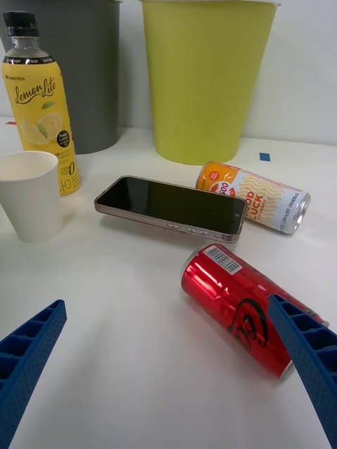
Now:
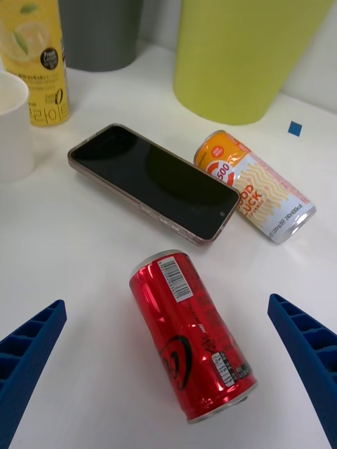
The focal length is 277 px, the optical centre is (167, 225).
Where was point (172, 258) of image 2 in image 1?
[213, 246]
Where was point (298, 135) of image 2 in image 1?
[269, 160]
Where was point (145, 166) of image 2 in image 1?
[161, 197]
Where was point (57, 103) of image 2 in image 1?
[71, 174]
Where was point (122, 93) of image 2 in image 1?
[117, 162]
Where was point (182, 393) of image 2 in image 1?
[267, 348]
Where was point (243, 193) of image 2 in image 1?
[247, 200]
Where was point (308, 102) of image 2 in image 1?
[266, 139]
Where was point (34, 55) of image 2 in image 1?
[52, 138]
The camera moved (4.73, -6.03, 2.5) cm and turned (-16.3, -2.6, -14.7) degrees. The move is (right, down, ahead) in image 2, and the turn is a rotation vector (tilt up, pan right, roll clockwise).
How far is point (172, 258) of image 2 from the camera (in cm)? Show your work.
Same point in image 1: (213, 246)
Lens distortion: small
Without the rotation = (213, 246) rotated by (16.3, 2.6, 14.7) degrees = (230, 180)
Disparity in y = 180 - 258 = -78 px
Pixels from centre = 180 - 225 = -45 px
Depth = (focal length · move down - pixels from centre · move ahead) / disparity = (277 · (-6.03) - (-45) · 2.5) / (-78) = (-1670.31 - (-112.5)) / (-78) = -1557.81 / (-78) = 20.0 cm
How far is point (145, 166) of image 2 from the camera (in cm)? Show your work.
Same point in image 1: (161, 197)
Lens distortion: small
Without the rotation = (161, 197) rotated by (16.3, 2.6, 14.7) degrees = (192, 115)
Disparity in y = 115 - 166 = -51 px
Pixels from centre = 115 - 225 = -110 px
Depth = (focal length · move down - pixels from centre · move ahead) / disparity = (277 · (-6.03) - (-110) · 2.5) / (-51) = (-1670.31 - (-275)) / (-51) = -1395.31 / (-51) = 27.4 cm
